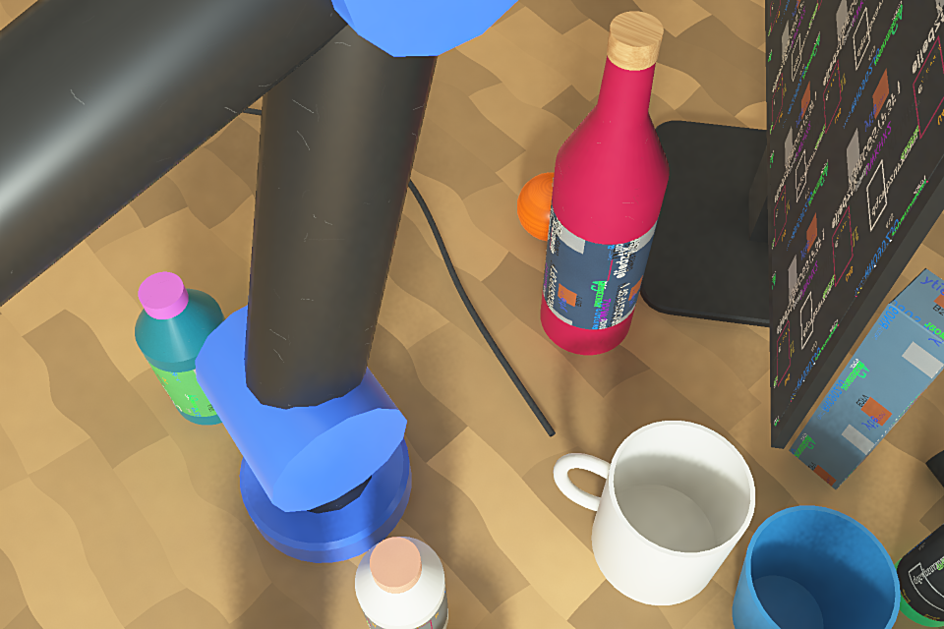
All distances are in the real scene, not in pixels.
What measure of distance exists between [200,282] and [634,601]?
443mm

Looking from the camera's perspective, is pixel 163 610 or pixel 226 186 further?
pixel 226 186

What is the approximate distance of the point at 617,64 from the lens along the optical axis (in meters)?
0.524

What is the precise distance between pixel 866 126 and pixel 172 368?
0.466m

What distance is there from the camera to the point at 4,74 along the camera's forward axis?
0.991 feet

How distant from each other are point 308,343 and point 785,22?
47.6 centimetres

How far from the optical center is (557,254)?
2.178ft

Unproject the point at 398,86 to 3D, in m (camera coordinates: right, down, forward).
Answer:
(-0.030, -0.092, 0.371)

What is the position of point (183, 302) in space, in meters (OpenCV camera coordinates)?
(-0.194, -0.008, 0.618)

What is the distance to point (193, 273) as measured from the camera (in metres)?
0.797

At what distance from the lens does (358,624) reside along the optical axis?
2.083 feet

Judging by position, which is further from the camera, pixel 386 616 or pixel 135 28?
pixel 386 616

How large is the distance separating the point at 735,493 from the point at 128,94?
1.504ft

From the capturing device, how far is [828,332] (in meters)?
0.495

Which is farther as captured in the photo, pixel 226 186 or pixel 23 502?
pixel 226 186

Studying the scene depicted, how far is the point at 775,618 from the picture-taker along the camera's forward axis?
63.1 cm

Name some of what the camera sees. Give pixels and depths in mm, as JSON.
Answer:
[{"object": "monitor", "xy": [821, 189], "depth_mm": 547}]

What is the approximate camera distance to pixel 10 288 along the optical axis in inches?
13.14
